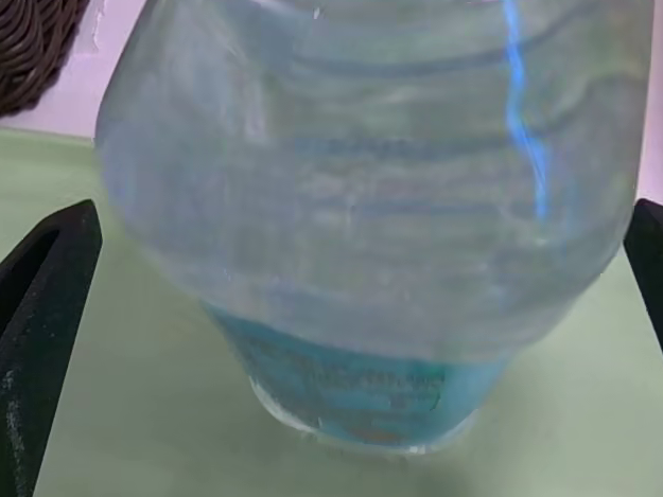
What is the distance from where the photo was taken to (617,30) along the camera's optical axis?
0.253 meters

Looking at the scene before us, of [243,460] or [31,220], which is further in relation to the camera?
[31,220]

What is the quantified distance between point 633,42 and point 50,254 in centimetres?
22.3

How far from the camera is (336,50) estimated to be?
0.808ft

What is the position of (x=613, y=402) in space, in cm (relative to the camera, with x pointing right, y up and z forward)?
(7.9, -4.3, 19.6)

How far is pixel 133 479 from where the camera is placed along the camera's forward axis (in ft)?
0.622

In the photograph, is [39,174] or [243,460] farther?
[39,174]

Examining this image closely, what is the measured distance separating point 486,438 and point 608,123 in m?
0.114

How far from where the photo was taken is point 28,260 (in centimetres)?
10.4

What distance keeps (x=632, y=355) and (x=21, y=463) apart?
0.557 feet

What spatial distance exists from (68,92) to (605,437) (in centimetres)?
20.9

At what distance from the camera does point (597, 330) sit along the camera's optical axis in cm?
20.5

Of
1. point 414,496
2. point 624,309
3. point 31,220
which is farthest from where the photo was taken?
point 31,220

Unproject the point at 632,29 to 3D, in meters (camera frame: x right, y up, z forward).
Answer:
(0.109, 0.079, 0.255)

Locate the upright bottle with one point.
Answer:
[369, 185]

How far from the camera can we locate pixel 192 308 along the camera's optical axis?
0.214 m

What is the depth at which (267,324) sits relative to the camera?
0.272 ft

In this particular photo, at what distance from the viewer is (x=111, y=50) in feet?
0.837
